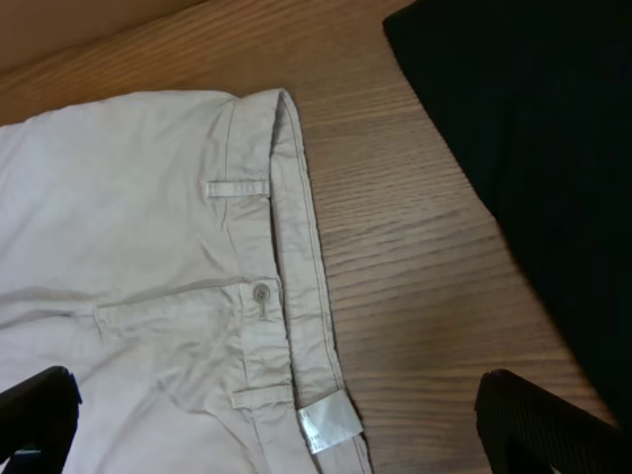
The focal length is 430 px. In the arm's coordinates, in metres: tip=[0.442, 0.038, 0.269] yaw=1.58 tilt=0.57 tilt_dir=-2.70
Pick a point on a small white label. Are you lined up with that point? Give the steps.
Small white label: at (331, 425)
Where the gripper would land: (362, 305)
Offset right in the image ≈ -0.026 m
Offset up in the image ≈ -0.102 m
Image right, in the arm's axes = (cos(yaw), sin(yaw)) = (cos(1.58), sin(1.58)) = (-0.009, 1.000)
Image up, in the arm's axes = (-sin(yaw), cos(yaw)) = (-1.000, -0.009)
Move = offset right × image right + offset up × image up = -0.026 × (-0.009, 1.000) + (-0.102) × (-1.000, -0.009) = (0.102, -0.025) m
Target = tip + move = (0.442, 0.038) + (0.102, -0.025) = (0.544, 0.013) m
Length of the move = √(0.102² + (-0.025)²) = 0.105 m
Lined up (within 0.02 m)? 0.105 ≥ 0.02, so no
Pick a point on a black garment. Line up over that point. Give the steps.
Black garment: at (553, 80)
Where the gripper would land: (362, 305)
Offset right in the image ≈ 0.147 m
Offset up in the image ≈ 0.174 m
Image right, in the arm's axes = (cos(yaw), sin(yaw)) = (cos(1.58), sin(1.58)) = (-0.009, 1.000)
Image up, in the arm's axes = (-sin(yaw), cos(yaw)) = (-1.000, -0.009)
Move = offset right × image right + offset up × image up = 0.147 × (-0.009, 1.000) + 0.174 × (-1.000, -0.009) = (-0.175, 0.145) m
Target = tip + move = (0.442, 0.038) + (-0.175, 0.145) = (0.267, 0.183) m
Length of the move = √((-0.175)² + 0.145²) = 0.227 m
Lined up already (within 0.02 m)? 0.227 ≥ 0.02, so no
